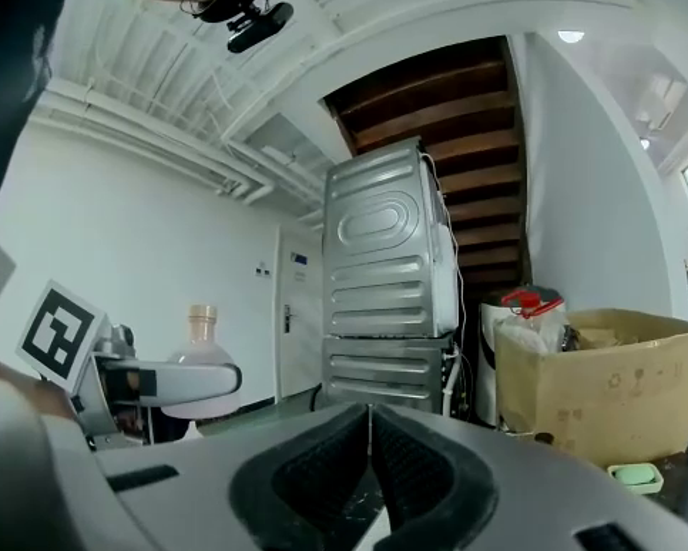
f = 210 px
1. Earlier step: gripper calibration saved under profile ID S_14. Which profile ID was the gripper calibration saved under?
The gripper calibration was saved under profile ID S_14.
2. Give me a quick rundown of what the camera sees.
It's an indoor space with white walls, exposed pipes overhead and the underside of a wooden staircase. A tall silver metal appliance-like unit stands in the middle, with a door behind it and an open cardboard box on the right. Dark gripper fingers are at the bottom, and a round-bodied bottle and a black-and-white marker are on the left.
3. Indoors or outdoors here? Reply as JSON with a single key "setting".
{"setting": "indoors"}
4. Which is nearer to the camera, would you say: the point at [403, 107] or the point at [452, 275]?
The point at [452, 275] sits closer.
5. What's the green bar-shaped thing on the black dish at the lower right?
The dish is pale, not black.
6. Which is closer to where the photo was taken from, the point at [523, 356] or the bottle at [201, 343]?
Closer: the bottle at [201, 343]
